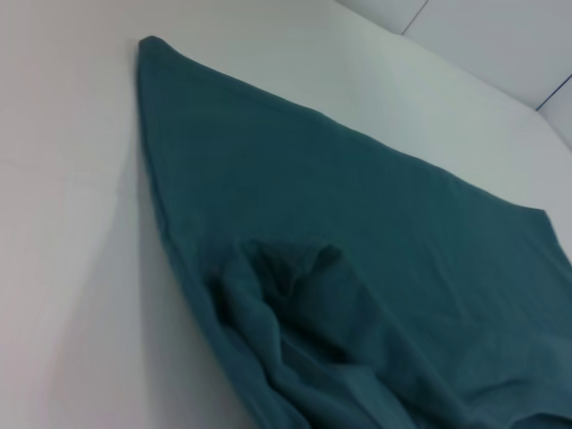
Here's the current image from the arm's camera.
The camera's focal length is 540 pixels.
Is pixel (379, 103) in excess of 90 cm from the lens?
No.
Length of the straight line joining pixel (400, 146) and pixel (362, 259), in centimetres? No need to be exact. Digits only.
23
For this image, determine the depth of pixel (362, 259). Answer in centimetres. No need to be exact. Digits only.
41
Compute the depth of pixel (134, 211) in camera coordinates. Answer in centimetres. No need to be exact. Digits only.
32
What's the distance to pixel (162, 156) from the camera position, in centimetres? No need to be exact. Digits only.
37
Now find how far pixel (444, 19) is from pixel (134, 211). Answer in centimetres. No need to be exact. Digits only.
76
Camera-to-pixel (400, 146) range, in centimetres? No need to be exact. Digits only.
60
